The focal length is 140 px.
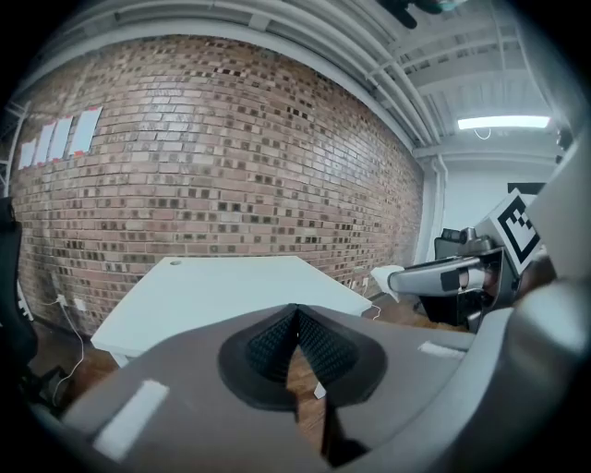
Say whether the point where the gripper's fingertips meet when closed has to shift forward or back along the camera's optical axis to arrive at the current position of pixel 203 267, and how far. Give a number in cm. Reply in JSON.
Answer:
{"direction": "forward", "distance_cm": 45.7}

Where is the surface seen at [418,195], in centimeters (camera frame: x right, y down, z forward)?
(241.4, -79.1, 214.0)

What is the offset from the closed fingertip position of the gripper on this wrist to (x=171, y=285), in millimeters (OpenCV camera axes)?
(-434, 119, 258)

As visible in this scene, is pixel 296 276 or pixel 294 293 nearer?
pixel 294 293

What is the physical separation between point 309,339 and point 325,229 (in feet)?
3.360

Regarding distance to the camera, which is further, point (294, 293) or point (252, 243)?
point (252, 243)

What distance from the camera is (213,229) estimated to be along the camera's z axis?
27.57 inches

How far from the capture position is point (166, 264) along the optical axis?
50.0 centimetres

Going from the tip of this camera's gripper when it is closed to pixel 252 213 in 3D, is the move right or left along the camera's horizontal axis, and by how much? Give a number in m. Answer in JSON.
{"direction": "left", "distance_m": 0.260}

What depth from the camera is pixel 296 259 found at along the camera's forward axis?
0.886 metres

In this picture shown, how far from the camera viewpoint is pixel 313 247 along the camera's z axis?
1041mm

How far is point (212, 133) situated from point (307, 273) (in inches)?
36.10

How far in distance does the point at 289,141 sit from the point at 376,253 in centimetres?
148.1

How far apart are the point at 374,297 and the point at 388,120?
2484 mm

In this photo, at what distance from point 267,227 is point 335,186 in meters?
0.643

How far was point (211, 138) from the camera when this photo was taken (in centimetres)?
60.5

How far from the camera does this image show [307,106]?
0.829 meters

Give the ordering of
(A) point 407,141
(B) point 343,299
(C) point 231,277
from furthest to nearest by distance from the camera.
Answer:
(A) point 407,141 > (C) point 231,277 > (B) point 343,299

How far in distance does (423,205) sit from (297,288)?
11.188 feet

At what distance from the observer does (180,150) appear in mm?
539

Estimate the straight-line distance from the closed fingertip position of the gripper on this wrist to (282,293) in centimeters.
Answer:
39.5

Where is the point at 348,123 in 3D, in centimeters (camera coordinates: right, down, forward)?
(49.6, -105.3, 104.4)

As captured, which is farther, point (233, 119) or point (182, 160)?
point (233, 119)

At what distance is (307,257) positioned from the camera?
1.028 meters

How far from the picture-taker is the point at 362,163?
1186 millimetres

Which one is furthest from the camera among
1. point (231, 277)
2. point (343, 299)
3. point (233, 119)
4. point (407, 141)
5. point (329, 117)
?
point (407, 141)

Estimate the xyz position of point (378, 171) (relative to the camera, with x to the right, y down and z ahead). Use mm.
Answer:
(918, -716, 1331)
